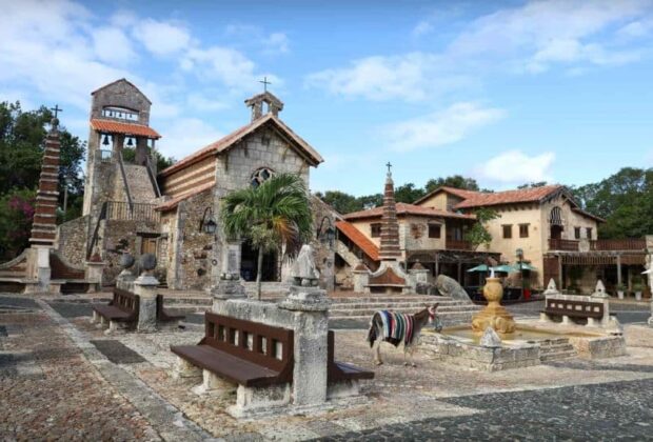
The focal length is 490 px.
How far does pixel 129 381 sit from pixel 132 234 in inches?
724

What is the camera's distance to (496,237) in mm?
36156

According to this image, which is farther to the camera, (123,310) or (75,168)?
(75,168)

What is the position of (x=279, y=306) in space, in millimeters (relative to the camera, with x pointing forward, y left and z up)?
(5402, 514, -941)

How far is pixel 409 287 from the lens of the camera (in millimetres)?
24359

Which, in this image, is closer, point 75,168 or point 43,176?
point 43,176

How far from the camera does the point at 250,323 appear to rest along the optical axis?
5711 millimetres

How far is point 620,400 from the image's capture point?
6.27 m

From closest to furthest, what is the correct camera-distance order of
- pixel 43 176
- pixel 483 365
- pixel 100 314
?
1. pixel 483 365
2. pixel 100 314
3. pixel 43 176

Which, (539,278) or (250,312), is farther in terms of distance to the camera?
(539,278)

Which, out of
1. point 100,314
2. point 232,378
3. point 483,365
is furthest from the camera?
point 100,314

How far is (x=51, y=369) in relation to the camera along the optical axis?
7055mm

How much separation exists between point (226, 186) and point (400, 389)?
17.5 m

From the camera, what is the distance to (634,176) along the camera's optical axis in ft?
168

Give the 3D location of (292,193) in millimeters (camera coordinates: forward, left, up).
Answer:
(13984, 972, 792)

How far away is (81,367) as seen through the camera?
285 inches

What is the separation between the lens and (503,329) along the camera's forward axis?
36.2 feet

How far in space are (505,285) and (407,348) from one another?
90.8ft

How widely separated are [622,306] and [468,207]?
1284cm

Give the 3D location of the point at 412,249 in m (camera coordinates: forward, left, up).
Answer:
(32.88, -5.73, -1.93)

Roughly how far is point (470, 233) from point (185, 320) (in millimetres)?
25930

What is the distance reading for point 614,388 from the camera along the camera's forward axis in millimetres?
6992

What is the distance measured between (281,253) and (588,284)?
24619 mm
